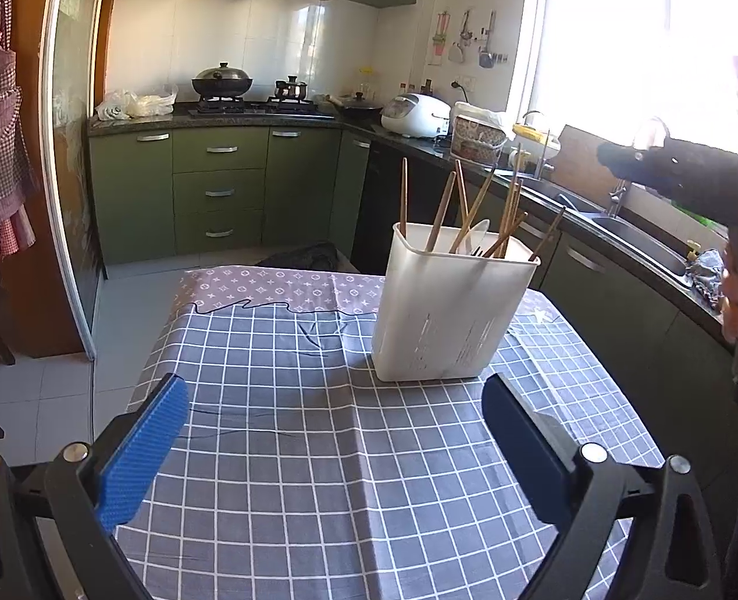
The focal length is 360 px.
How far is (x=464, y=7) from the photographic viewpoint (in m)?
1.44

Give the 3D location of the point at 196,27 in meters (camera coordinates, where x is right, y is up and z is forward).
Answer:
(-0.925, 1.517, 1.390)

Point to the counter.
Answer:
(444, 152)

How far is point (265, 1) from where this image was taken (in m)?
1.49

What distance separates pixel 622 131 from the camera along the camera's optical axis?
1129 millimetres

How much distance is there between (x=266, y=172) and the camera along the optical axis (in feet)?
5.42

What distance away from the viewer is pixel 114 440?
0.218 ft

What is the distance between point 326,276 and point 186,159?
1.29m

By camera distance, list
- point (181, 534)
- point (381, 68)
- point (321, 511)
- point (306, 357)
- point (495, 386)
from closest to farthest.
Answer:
point (495, 386)
point (181, 534)
point (321, 511)
point (306, 357)
point (381, 68)

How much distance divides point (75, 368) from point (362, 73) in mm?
2344

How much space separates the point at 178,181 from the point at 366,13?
5.529 feet

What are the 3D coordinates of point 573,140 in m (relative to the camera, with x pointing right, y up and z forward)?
(0.894, 0.657, 1.242)

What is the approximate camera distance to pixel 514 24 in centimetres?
126.4

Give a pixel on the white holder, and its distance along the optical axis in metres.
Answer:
(445,317), 0.334 metres

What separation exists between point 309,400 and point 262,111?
5.541 feet

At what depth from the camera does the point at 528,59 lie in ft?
4.48

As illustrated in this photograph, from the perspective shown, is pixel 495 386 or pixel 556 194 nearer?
pixel 495 386

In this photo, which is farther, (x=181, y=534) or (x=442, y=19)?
(x=442, y=19)

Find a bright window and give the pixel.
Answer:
[658, 67]

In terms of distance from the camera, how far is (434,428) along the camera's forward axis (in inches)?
13.19
